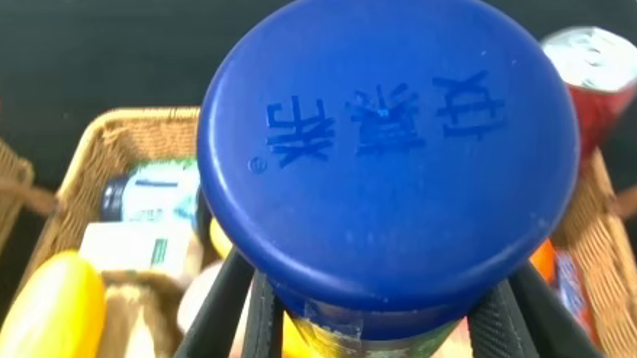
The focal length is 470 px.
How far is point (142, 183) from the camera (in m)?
0.371
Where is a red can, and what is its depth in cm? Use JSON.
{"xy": [598, 61], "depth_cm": 26.7}
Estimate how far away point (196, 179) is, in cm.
37.1
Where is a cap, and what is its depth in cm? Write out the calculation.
Position in the image: (389, 136)
Edges: (252, 263), (521, 29)
Apparent size = √((521 − 252)² + (263 − 29)²) = 357 px
Actual size ≈ 5.4 cm
Depth = focal length × actual size ÷ apparent size = 470 × 5.4 ÷ 357 = 7.1 cm
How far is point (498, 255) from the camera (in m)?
0.061
